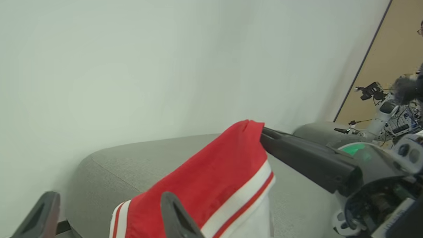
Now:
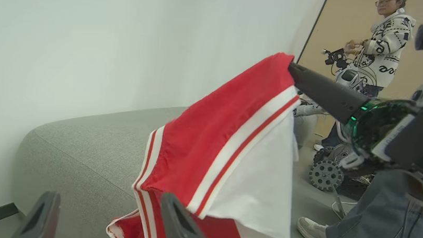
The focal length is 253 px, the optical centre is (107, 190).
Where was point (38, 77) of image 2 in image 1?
[96, 109]
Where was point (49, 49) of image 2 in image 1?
[107, 85]
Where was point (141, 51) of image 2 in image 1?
[190, 82]
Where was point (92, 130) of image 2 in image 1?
[143, 157]
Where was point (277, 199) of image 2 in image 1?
moved
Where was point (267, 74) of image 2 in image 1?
moved
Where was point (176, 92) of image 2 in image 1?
[224, 118]
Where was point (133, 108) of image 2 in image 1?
[180, 134]
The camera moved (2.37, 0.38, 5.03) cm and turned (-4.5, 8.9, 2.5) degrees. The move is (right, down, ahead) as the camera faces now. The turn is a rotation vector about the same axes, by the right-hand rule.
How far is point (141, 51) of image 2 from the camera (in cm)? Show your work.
In image 1: (190, 82)
Lens distortion: small
Without the rotation = (190, 82) rotated by (4.5, -8.9, -2.5) degrees = (145, 59)
Disparity in y = 59 - 51 = 8 px, too small to triangulate
Depth ≈ 87.8 cm
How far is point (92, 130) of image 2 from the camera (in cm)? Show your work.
In image 1: (143, 157)
Lens distortion: small
Without the rotation = (143, 157) rotated by (4.5, -8.9, -2.5) degrees = (102, 136)
Disparity in x = 102 - 92 = 10 px
Pixels from centre = 102 - 107 = -5 px
Depth = (focal length × move right - pixels from centre × move ahead) / disparity = (253 × 2.37 - (-5) × 5.03) / 10 = (599.61 - (-25.15)) / 10 = 624.76 / 10 = 62.5 cm
